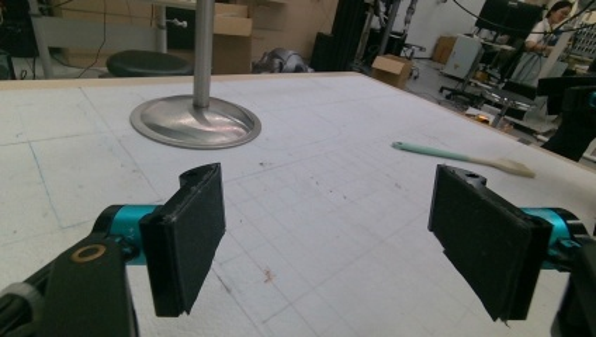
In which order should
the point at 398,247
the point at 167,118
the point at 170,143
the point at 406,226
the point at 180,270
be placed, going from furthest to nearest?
the point at 167,118 → the point at 170,143 → the point at 406,226 → the point at 398,247 → the point at 180,270

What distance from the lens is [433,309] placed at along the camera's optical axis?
20.0cm

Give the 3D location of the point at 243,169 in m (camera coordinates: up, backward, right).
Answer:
(-0.001, -0.299, -0.053)

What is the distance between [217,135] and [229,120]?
0.043m

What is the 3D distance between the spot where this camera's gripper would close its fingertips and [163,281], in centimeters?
6.3

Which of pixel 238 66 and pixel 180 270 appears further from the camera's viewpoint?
pixel 238 66

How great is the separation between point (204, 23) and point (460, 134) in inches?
17.38

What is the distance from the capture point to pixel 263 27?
9.457 feet

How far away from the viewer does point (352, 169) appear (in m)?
0.341

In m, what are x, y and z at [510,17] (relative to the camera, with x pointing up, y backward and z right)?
(1.555, -3.110, 2.187)

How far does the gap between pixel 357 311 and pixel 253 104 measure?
337 mm

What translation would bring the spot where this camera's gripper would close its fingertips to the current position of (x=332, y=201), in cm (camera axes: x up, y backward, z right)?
(-2.3, -16.8, 2.2)

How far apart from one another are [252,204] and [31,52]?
8.822ft

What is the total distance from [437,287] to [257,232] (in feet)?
0.445

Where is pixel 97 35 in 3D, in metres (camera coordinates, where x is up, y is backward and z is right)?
(0.749, -1.705, -1.130)

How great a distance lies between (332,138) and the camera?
1.323 ft

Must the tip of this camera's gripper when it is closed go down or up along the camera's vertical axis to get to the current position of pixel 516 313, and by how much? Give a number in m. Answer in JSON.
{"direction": "down", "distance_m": 0.026}

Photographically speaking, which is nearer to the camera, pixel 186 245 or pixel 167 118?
pixel 186 245

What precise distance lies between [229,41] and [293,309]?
2322 millimetres

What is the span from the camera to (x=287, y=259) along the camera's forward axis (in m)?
0.212

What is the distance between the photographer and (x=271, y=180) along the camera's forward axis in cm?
29.1

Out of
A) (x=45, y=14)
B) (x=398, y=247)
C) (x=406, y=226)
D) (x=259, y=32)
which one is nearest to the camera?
(x=398, y=247)

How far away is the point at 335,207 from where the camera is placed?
0.274m

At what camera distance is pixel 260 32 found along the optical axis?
9.479ft

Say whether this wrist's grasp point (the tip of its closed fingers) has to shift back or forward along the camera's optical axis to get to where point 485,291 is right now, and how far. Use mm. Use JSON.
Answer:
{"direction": "back", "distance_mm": 37}

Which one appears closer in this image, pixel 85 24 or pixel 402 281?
pixel 402 281

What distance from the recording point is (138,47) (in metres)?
1.833
